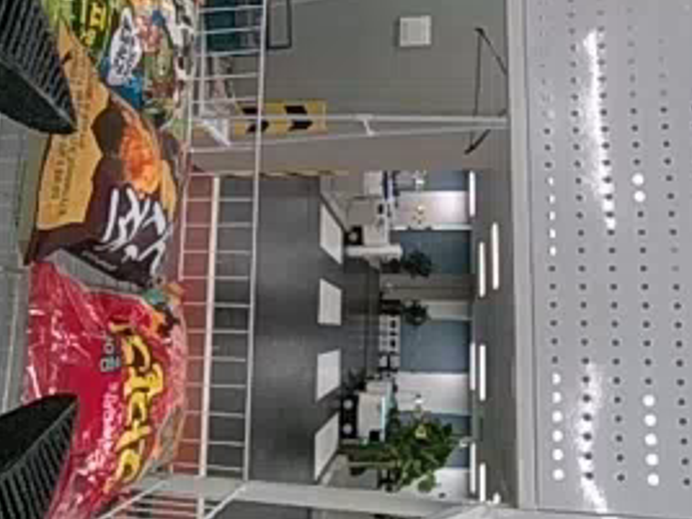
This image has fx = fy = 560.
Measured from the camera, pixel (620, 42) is 551 mm away.
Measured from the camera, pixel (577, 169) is 538 mm away.
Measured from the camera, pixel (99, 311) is 341 mm away.
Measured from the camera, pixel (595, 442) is 478 mm away.
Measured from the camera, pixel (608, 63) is 550 mm away.
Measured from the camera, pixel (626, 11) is 553 mm away.
